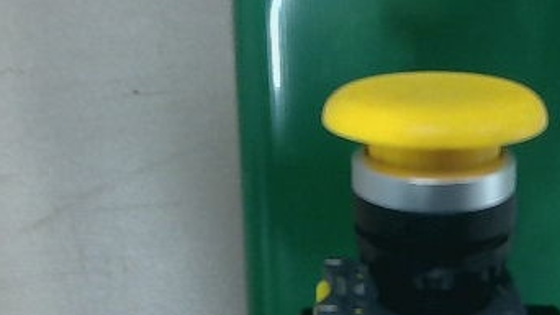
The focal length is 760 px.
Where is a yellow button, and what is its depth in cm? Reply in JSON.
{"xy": [446, 122], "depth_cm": 13.3}
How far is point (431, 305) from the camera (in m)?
0.137
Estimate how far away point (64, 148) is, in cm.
25.8
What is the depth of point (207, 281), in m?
0.271
